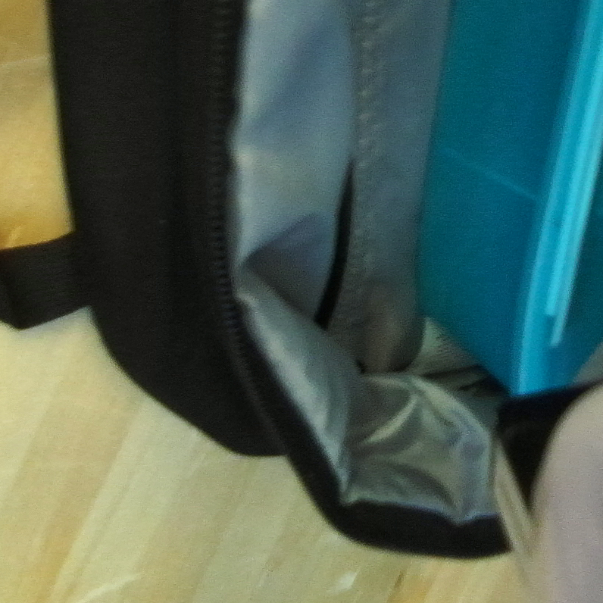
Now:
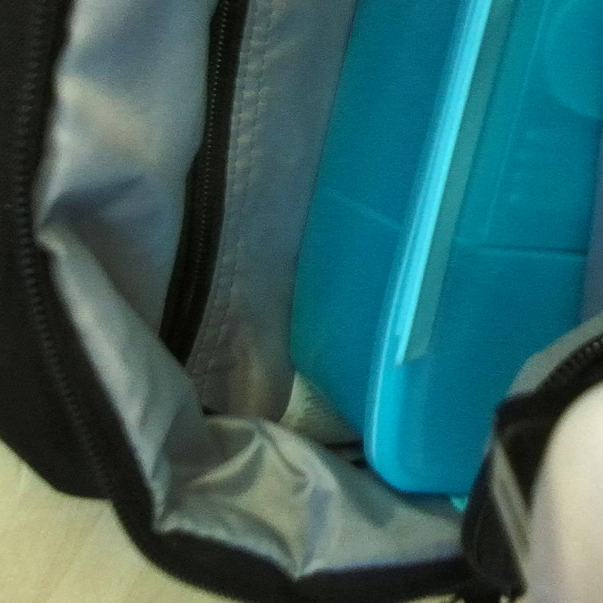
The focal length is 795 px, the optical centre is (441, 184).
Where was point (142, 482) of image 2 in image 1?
[330, 470]
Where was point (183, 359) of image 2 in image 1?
[329, 326]
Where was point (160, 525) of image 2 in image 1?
[345, 499]
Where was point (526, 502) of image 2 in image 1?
on the gripper
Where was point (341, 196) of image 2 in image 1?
[462, 158]
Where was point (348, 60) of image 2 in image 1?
[457, 17]
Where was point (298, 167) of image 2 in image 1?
[415, 130]
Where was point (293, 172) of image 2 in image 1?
[411, 135]
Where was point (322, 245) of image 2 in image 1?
[445, 205]
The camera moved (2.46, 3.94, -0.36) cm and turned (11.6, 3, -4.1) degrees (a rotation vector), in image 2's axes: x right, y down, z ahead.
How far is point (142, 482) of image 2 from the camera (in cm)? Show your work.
Match in image 1: (330, 470)
Lens distortion: small
Without the rotation = (330, 470) rotated by (-11.6, -3, 4.1) degrees = (245, 661)
Shift in y = 661 - 482 = 179 px
Pixels from centre = 661 - 184 = 477 px
Depth = (focal length · move down - pixels from centre · move ahead) / shift = (795 · 3.94 - 477 · (-0.36)) / 179 = (3132.3 - (-171.72)) / 179 = 3304.02 / 179 = 18.5 cm
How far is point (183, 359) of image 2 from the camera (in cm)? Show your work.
Match in image 1: (329, 326)
Lens distortion: small
Without the rotation = (329, 326) rotated by (-11.6, -3, 4.1) degrees = (262, 492)
Shift in y = 492 - 359 = 133 px
Pixels from centre = 492 - 184 = 308 px
Depth = (focal length · move down - pixels from centre · move ahead) / shift = (795 · 3.94 - 308 · (-0.36)) / 133 = (3132.3 - (-110.88)) / 133 = 3243.18 / 133 = 24.4 cm
